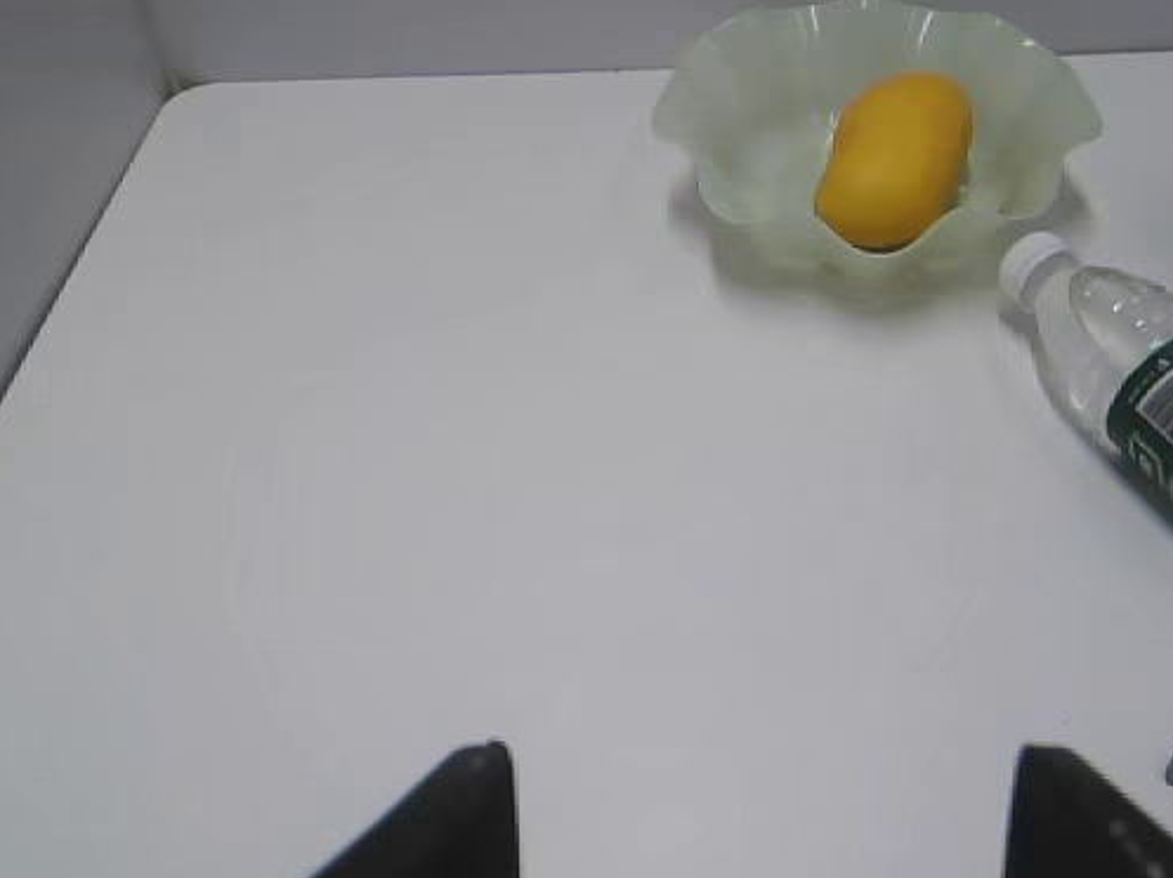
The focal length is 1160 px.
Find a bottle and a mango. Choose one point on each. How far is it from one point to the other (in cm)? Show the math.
Bottle: pixel (1152, 383), depth ≈ 43.7 cm
Mango: pixel (890, 180), depth ≈ 53.8 cm
Gap in the image plane ≈ 13.5 cm
Depth gap = 53.8 - 43.7 = 10.1 cm
Total distance = sqrt(gap in the image plane^2 + depth gap^2) = sqrt(13.5^2 + 10.1^2) = 16.9 cm
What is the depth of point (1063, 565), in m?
0.442
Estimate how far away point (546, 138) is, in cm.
64.0
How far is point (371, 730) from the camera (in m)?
0.401
